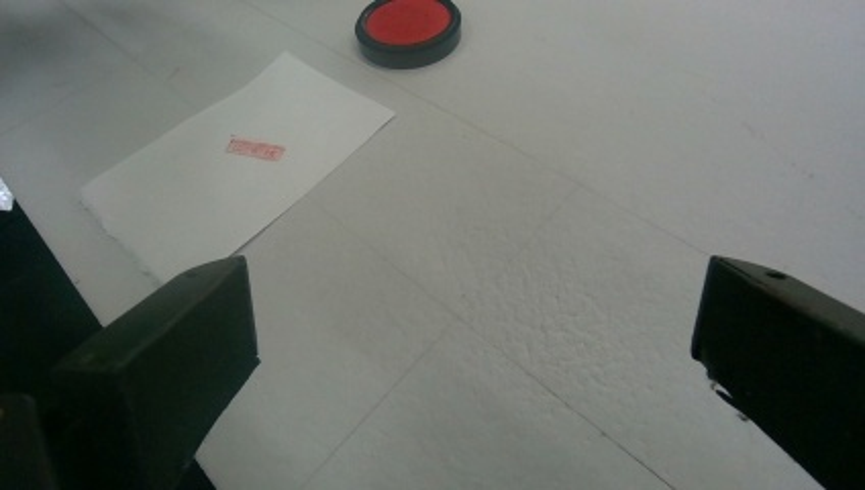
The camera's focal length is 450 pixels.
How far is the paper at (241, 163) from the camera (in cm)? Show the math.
Physical size ≈ 14.9 cm
Endpoints: (123, 242), (351, 92)
Size in pixels = √((351 − 123)² + (242 − 92)²) = 273 px
Distance from the camera = focal length × physical size / size in pixels = 450 × 14.9 / 273 = 24.6 cm
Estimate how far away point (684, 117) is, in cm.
23.6
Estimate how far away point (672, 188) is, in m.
0.212
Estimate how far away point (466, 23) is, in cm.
29.8
